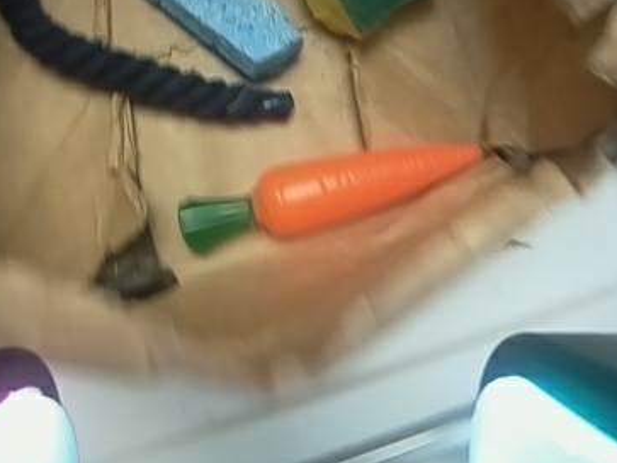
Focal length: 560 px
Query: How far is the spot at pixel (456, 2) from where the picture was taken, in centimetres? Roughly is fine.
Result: 26
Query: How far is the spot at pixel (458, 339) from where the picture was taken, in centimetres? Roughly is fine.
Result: 26
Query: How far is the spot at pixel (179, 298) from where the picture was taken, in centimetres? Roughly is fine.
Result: 23
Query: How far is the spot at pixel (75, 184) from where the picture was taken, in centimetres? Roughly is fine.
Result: 23
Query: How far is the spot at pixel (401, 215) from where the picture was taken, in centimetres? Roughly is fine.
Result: 24
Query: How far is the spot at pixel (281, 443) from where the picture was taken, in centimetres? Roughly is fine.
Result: 25
